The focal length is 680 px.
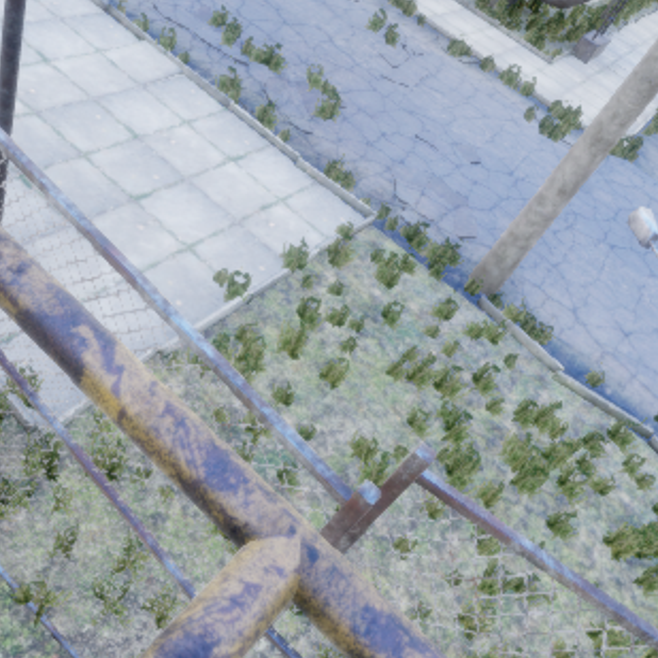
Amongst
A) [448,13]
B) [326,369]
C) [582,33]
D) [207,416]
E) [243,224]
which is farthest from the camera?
[582,33]

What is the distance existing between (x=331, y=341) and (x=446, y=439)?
178 centimetres

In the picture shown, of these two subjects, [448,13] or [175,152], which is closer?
[175,152]

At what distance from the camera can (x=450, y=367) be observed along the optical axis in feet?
29.6

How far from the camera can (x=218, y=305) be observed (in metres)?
8.03

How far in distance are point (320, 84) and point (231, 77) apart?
1.95 meters

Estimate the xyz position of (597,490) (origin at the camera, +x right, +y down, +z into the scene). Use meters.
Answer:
(3.18, 1.91, 8.49)

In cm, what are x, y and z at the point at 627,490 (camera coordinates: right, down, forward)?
(369, 199, 886)

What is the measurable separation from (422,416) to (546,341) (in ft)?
9.67

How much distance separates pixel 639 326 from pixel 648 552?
4.71 metres

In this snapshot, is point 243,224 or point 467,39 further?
point 467,39

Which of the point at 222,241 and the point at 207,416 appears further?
the point at 222,241

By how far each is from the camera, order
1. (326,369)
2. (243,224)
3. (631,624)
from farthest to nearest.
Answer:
(243,224)
(326,369)
(631,624)

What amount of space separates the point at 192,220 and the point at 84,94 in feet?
9.27

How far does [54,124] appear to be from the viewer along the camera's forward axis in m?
8.96

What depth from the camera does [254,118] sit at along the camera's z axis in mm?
11138

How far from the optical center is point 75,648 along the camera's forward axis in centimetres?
515

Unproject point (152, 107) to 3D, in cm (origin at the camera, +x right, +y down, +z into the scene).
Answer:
(-274, -342, 1015)

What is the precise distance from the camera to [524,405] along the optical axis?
28.8ft

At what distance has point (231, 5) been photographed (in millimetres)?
13679

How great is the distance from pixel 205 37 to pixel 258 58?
1046 mm

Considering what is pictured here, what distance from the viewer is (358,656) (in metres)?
1.26

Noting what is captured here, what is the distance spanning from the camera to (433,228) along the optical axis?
11.1 meters
